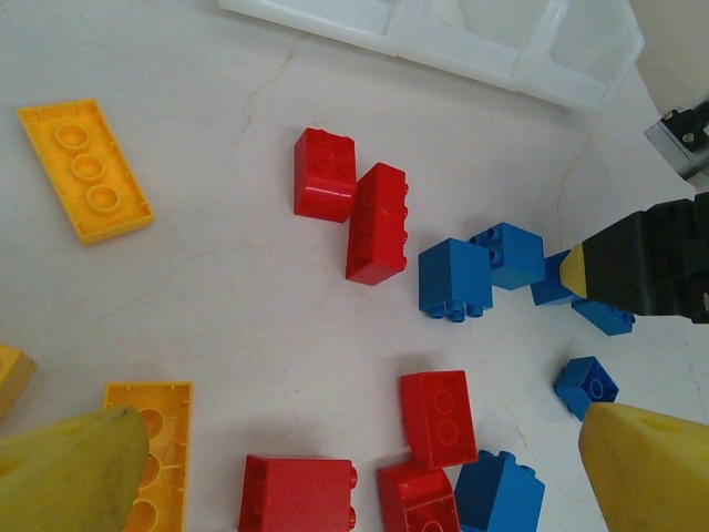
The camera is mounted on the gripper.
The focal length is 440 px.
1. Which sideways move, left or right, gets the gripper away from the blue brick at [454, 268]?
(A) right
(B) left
B
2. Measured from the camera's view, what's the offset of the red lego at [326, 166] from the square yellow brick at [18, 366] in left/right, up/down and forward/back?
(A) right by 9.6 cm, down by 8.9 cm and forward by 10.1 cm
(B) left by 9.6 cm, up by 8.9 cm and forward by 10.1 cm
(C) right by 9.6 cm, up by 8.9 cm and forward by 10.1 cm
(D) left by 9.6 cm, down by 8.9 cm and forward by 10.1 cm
C
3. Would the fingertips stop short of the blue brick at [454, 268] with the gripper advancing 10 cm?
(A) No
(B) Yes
B
